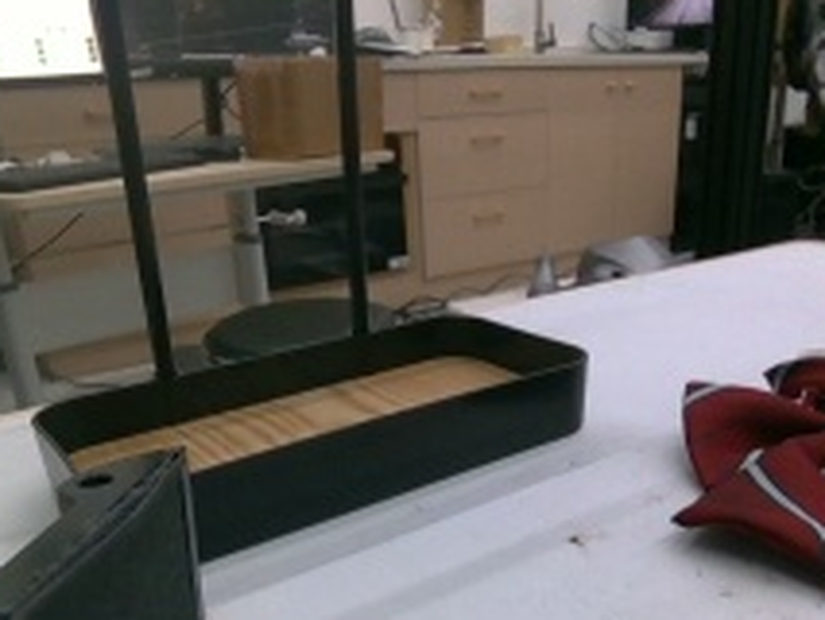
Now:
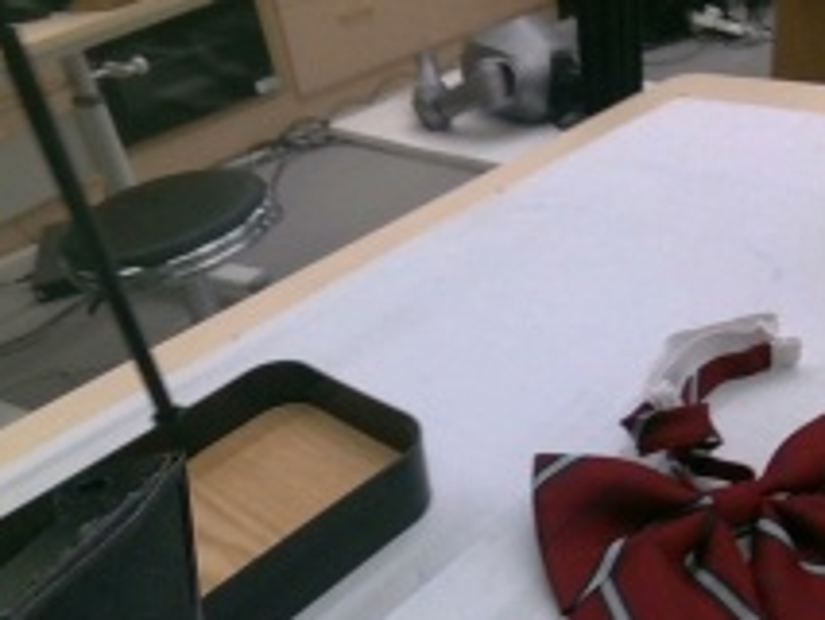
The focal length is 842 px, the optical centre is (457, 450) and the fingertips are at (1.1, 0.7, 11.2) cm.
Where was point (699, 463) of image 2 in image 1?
out of view
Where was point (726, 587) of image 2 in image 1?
out of view
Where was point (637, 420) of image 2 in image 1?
[777, 372]
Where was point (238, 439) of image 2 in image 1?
[400, 370]
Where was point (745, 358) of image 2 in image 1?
out of view
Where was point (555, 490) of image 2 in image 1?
[704, 406]
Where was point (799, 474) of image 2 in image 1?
out of view
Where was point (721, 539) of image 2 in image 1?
out of view
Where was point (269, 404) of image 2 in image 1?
[434, 354]
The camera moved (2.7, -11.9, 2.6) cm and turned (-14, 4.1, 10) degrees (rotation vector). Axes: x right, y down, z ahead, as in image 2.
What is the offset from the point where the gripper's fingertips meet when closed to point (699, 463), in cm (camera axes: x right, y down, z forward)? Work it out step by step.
Same point in image 1: out of view, so can't triangulate
Estimated depth ≈ 28.5 cm
Right of the camera = (x − centre x) × depth ÷ focal length = (699 − 457) × 28.5 ÷ 842 = 8.2 cm
Down from the camera = (y − centre y) × depth ÷ focal length = (463 − 450) × 28.5 ÷ 842 = 0.4 cm
Offset = (right, down, depth) − fingertips = (8.2, 0.4, 28.5) − (1.1, 0.7, 11.2) = (7.1, -0.3, 17.3) cm
Between the fingers? no
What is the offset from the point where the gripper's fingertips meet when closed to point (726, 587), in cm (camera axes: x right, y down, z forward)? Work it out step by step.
Same point in image 1: out of view, so can't triangulate
Estimated depth ≈ 25.0 cm
Right of the camera = (x − centre x) × depth ÷ focal length = (726 − 457) × 25.0 ÷ 842 = 8.0 cm
Down from the camera = (y − centre y) × depth ÷ focal length = (587 − 450) × 25.0 ÷ 842 = 4.1 cm
Offset = (right, down, depth) − fingertips = (8.0, 4.1, 25.0) − (1.1, 0.7, 11.2) = (6.9, 3.4, 13.8) cm
Between the fingers? no
